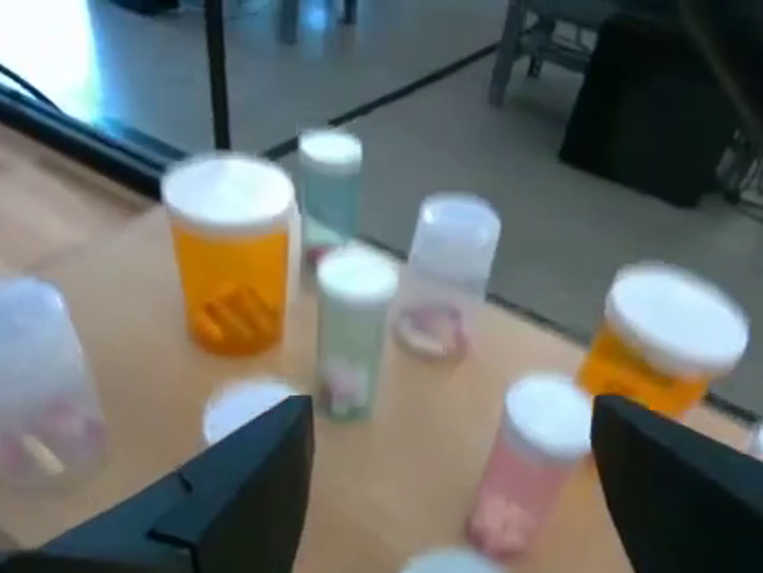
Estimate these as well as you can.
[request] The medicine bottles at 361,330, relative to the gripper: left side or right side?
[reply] Left.
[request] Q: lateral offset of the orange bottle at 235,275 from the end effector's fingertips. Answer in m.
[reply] 0.07 metres left.
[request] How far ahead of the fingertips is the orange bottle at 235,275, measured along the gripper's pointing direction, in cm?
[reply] Approx. 11 centimetres.
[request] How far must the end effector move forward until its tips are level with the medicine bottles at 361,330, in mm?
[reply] Approx. 86 millimetres.
